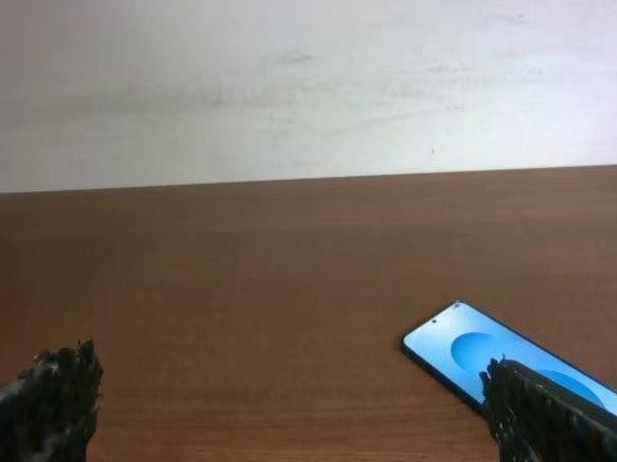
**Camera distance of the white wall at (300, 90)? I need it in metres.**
Looks like 0.557 metres.

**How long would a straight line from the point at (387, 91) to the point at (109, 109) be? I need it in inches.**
It's about 15.2 inches.

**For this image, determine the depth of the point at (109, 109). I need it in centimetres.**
Looks like 58.0 centimetres.

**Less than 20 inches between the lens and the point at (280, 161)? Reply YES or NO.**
NO

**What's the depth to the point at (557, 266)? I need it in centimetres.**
Around 40.0 centimetres.

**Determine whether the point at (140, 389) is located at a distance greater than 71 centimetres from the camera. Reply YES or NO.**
NO

